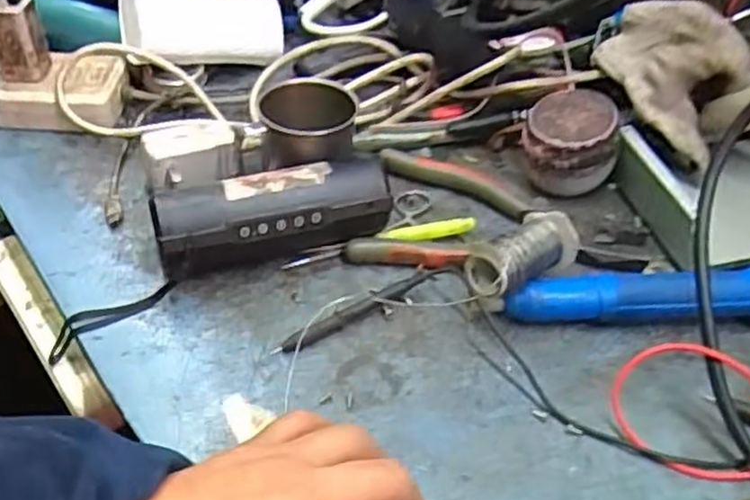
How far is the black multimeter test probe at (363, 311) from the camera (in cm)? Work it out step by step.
Edges: (279, 350), (437, 270)
True span ≈ 10.8 cm
Span in the image = √((437 - 279)² + (350 - 270)²) = 177 px
Focal length ≈ 720 px
Depth = focal length × true span / span in the image = 720 × 10.8 / 177 = 43.9 cm
